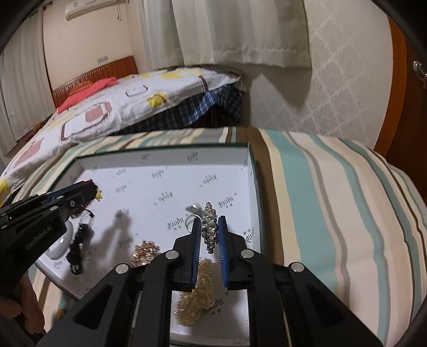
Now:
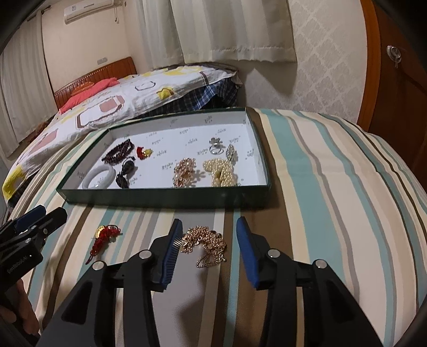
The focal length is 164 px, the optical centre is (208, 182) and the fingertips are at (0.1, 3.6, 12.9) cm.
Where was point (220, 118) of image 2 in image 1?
[208, 157]
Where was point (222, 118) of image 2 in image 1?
[211, 156]
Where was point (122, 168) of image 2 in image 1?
[78, 229]
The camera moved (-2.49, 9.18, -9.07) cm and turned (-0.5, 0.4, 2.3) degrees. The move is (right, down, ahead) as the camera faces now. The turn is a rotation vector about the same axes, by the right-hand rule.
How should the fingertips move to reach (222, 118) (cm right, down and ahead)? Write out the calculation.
Same point in image 1: (211, 156)
Lens distortion: too large to triangulate
Depth ≈ 31.0 cm
Right of the camera ≈ 2.8 cm
Down from the camera ≈ -13.0 cm
Offset = (right, down, depth) − fingertips = (2.8, -13.0, 31.0) − (0.1, 3.6, 12.9) = (2.7, -16.6, 18.1) cm
If I closed now, would that point be between the fingertips? no
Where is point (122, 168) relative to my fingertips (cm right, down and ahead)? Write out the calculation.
Same point in image 1: (78, 229)
Lens distortion: too large to triangulate
Depth ≈ 23.7 cm
Right of the camera ≈ -13.9 cm
Down from the camera ≈ -2.4 cm
Offset = (right, down, depth) − fingertips = (-13.9, -2.4, 23.7) − (0.1, 3.6, 12.9) = (-14.0, -6.0, 10.8) cm
If I closed now, would that point be between the fingertips? no
